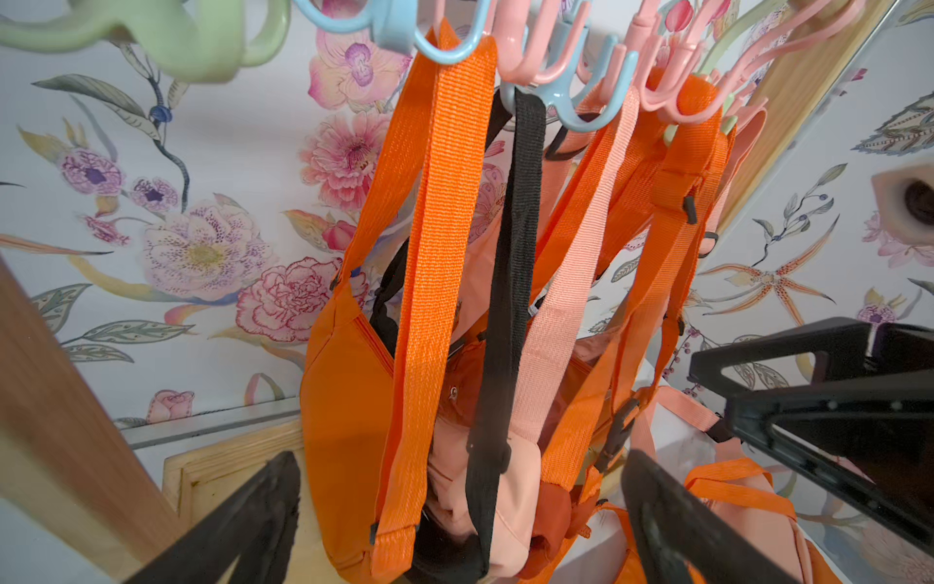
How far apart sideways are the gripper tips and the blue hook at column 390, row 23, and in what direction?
left: 22 mm
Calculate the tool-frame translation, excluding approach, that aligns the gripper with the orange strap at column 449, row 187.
left: 6 mm / up: 60 mm
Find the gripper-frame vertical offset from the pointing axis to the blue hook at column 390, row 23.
up: 110 mm
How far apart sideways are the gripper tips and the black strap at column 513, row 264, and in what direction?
right: 27 mm
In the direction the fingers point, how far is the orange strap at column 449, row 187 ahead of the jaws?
78 mm
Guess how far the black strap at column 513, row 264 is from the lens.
173 mm
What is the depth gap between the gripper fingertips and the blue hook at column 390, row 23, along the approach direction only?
61 mm
